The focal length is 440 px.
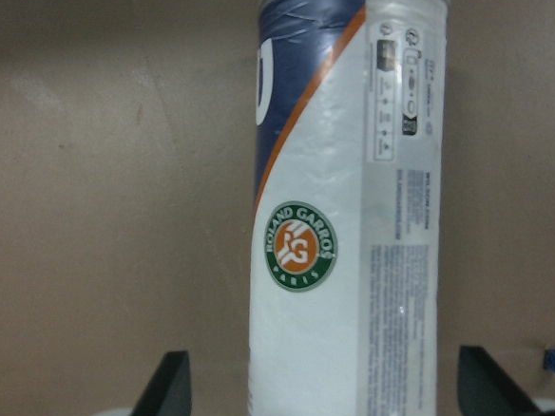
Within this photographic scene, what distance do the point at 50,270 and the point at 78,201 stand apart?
0.119 ft

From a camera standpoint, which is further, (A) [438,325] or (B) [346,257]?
(A) [438,325]

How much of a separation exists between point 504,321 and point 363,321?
0.11 metres

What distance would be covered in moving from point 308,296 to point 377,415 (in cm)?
4.6

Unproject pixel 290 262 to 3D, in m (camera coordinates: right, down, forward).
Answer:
(0.004, 0.018, 0.145)

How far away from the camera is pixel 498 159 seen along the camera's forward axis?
0.21 m

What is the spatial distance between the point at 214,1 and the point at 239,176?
0.09 meters

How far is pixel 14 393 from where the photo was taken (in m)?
0.22

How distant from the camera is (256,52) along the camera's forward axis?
0.21 meters

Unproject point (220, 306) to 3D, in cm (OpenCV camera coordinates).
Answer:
(-2.8, 4.8, 21.8)

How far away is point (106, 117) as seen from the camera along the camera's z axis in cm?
21.7

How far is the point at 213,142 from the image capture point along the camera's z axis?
21.6cm

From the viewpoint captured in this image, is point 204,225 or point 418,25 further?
point 204,225

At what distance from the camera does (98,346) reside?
220mm

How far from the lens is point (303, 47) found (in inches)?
5.49

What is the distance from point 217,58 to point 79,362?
16.4 centimetres

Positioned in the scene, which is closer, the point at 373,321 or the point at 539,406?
the point at 373,321

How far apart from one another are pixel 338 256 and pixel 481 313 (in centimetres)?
11.5

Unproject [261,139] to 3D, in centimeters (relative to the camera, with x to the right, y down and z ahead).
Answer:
(-0.5, -2.4, 15.1)

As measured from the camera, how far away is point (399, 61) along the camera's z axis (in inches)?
5.42

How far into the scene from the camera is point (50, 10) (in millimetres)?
217
